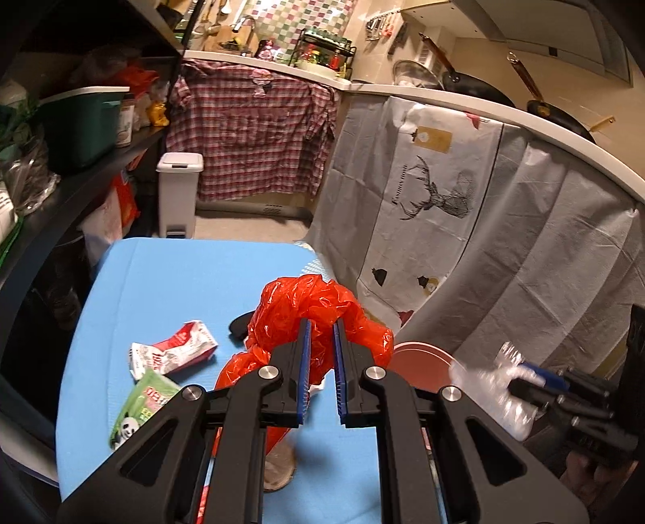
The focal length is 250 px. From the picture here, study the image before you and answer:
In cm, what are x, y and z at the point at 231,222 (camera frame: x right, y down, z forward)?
(-48.1, -21.1, 123.6)

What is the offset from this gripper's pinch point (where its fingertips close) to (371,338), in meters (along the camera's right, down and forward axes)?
(0.028, 0.009, 0.006)

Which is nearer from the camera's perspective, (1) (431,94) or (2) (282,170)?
(1) (431,94)

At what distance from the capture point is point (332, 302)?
0.408ft

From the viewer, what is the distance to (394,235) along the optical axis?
2.344 feet

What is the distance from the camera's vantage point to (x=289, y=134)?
108.2cm

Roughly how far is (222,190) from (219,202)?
137 millimetres

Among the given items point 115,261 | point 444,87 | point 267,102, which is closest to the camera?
point 115,261

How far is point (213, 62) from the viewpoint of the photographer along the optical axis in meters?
0.734

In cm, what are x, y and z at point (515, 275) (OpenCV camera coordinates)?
(41.8, 2.8, 42.0)

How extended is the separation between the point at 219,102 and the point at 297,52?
2.664 feet

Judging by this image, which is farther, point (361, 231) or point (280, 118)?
point (280, 118)

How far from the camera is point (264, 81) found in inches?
34.59

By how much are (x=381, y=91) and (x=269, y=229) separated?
876 millimetres

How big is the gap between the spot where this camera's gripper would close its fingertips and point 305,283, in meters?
0.025

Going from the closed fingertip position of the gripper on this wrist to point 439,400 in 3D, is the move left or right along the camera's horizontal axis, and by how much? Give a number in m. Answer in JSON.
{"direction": "right", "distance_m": 0.037}

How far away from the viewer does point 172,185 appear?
31.95 inches

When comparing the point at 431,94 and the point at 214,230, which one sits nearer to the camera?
the point at 431,94

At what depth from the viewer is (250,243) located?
1.792ft

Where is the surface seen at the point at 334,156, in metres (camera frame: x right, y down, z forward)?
(0.057, -0.510, 1.127)

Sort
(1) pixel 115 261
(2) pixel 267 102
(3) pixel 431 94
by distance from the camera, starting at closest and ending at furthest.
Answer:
(1) pixel 115 261 → (3) pixel 431 94 → (2) pixel 267 102

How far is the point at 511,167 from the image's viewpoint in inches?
15.95

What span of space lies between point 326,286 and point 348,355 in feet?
0.160

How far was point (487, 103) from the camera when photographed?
1.380 feet

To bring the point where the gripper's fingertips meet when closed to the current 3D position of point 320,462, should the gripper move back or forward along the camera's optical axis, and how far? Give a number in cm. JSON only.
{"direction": "forward", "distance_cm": 8.7}

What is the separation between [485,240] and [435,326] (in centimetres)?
23.5

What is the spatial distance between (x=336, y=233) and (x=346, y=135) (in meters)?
0.461
